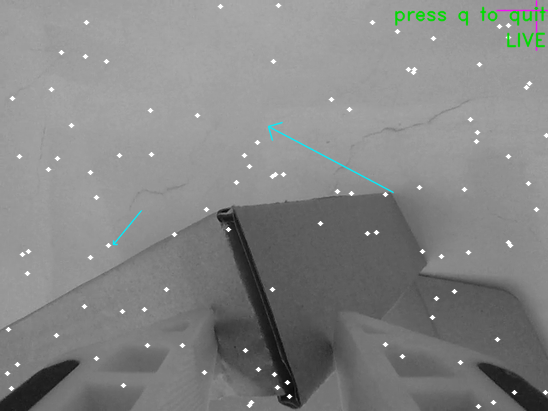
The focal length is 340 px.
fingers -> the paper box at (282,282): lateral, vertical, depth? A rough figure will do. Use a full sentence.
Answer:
To bring the fingertips to the paper box at (282,282), the gripper must move 0 cm right, 1 cm up and 1 cm forward.
